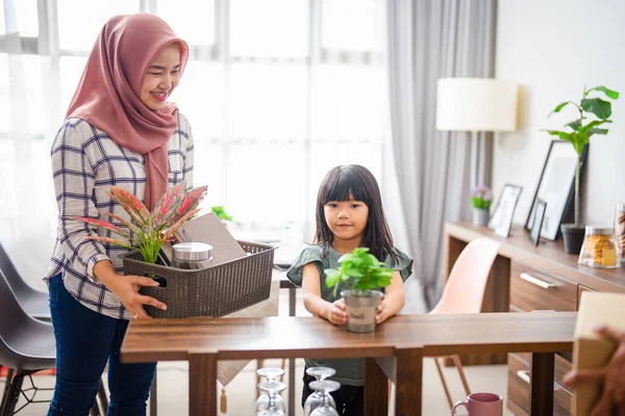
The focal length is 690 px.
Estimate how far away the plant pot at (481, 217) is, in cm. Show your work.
Opposite edges: (479, 208), (479, 226)
Actual size ≈ 10.0 cm
Size in the image = 226 - 208 = 18 px
Distance from the camera = focal length * actual size / size in the image = 690 * 10.0 / 18 = 383.3 cm
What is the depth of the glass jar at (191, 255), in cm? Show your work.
Opposite edges: (172, 255), (212, 256)
Actual size ≈ 8.8 cm
Size in the image = sqrt((212 - 172)^2 + (256 - 255)^2) = 40 px
Distance from the camera = focal length * actual size / size in the image = 690 * 8.8 / 40 = 151.8 cm
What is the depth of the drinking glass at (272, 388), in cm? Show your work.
Opposite edges: (271, 367), (271, 415)
Actual size ≈ 10.5 cm
Size in the image = 415 - 367 = 48 px
Distance from the camera = focal length * actual size / size in the image = 690 * 10.5 / 48 = 150.9 cm
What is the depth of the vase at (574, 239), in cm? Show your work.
Opposite edges: (572, 223), (572, 254)
Actual size ≈ 12.6 cm
Size in the image = 254 - 223 = 31 px
Distance from the camera = focal length * actual size / size in the image = 690 * 12.6 / 31 = 280.5 cm
